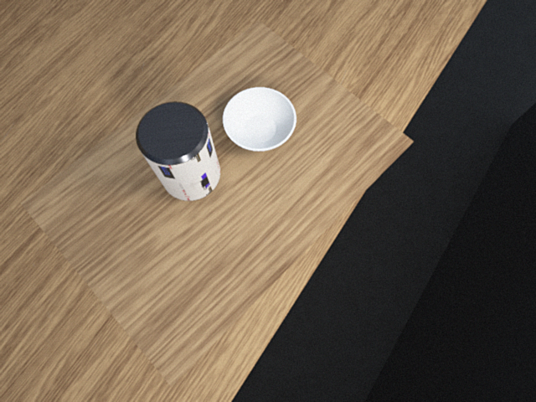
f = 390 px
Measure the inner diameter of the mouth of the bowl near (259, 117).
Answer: approximately 8.8 cm
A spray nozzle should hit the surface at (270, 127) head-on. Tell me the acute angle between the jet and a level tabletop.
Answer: approximately 90°
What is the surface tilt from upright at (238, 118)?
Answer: approximately 51°
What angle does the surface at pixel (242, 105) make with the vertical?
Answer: approximately 45°
